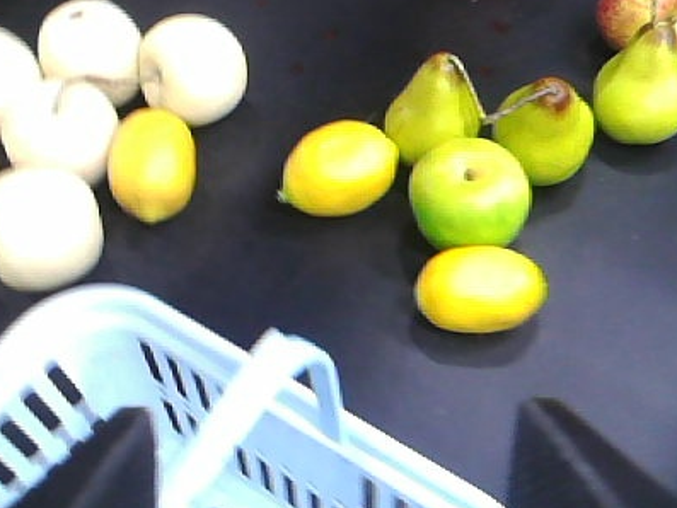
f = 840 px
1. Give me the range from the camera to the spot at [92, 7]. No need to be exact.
About 65 cm.
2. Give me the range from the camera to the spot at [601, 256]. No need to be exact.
About 59 cm.
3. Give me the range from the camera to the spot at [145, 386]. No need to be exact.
About 46 cm.
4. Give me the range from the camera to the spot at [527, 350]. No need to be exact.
About 55 cm.
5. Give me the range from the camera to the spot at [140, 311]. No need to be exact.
About 41 cm.
